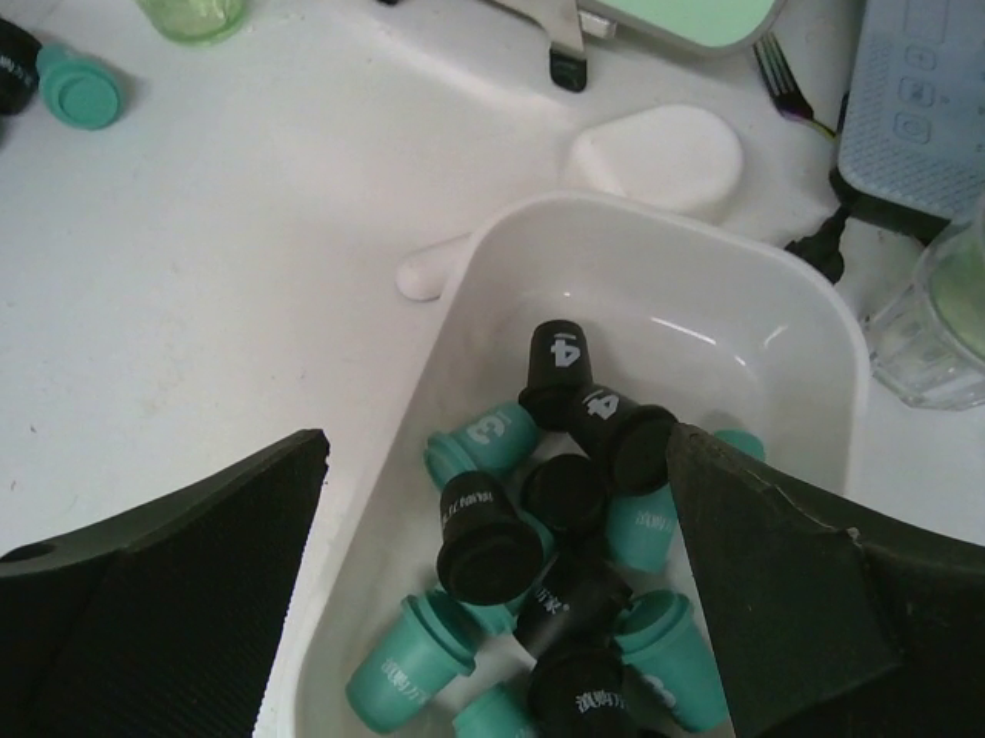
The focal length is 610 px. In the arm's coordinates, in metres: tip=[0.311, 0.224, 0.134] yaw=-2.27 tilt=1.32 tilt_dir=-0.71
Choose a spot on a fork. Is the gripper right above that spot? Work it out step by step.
Fork: at (788, 99)
Spot straight below the gripper: (476, 504)
Gap right in the image ≈ 0.182 m
Gap up in the image ≈ 0.254 m
Image right, in the arm's axes = (cos(yaw), sin(yaw)) = (cos(-2.27), sin(-2.27)) = (-0.644, -0.765)
Image up, in the arm's axes = (-sin(yaw), cos(yaw)) = (0.765, -0.644)
Move = gap right * image right + gap up * image up = 0.182 * (-0.644, -0.765) + 0.254 * (0.765, -0.644) = (0.077, -0.303) m
Target = tip + move = (0.311, 0.224) + (0.077, -0.303) = (0.388, -0.079) m
Distance to move = sqrt(0.077^2 + (-0.303)^2) = 0.313 m
Lined up (within 0.02 m)? 0.313 >= 0.02, so no
